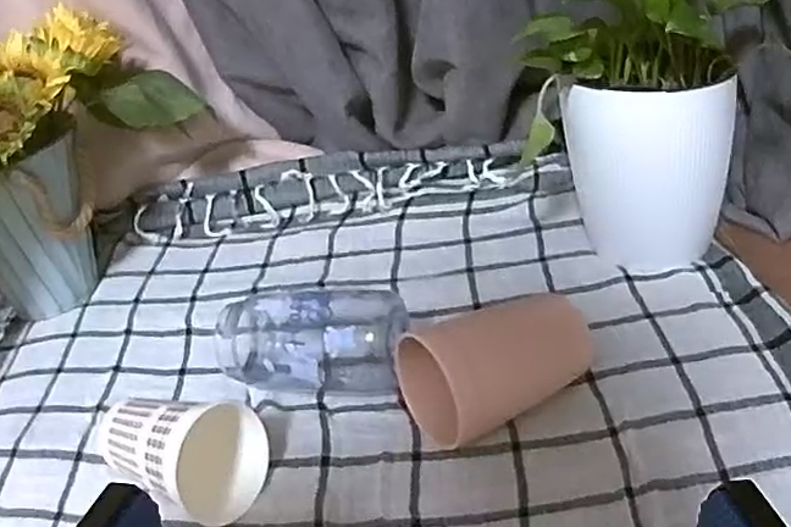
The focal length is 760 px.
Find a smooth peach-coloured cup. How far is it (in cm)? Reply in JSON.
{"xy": [475, 371], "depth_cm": 41.9}
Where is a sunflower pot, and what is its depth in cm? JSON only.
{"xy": [27, 227], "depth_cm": 60.1}
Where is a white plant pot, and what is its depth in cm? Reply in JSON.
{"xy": [651, 156], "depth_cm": 52.3}
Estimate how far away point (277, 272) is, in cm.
66.8
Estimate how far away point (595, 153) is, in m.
0.547
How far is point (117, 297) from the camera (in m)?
0.671
